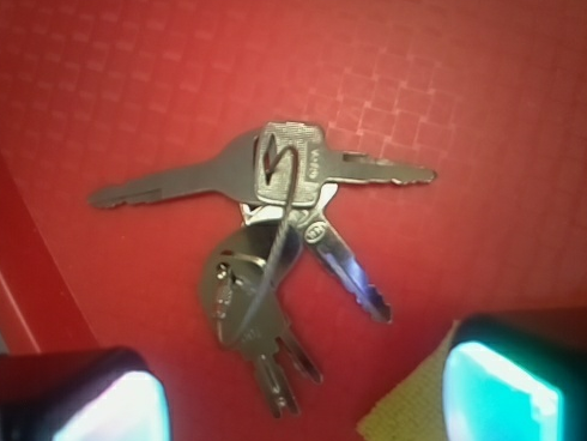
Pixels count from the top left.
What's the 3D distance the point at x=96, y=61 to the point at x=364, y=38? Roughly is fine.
83 millimeters

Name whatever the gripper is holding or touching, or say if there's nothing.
nothing

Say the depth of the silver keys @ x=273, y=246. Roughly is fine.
113 millimeters

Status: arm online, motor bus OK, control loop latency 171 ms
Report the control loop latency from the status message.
171 ms

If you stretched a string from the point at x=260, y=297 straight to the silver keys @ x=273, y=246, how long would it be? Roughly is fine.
15 millimeters

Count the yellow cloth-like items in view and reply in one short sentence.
There is one yellow cloth-like item, partly in view.

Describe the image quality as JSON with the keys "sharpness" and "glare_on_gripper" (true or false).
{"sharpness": "slightly soft", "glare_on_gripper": true}

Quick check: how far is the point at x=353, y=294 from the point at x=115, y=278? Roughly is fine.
74 millimeters

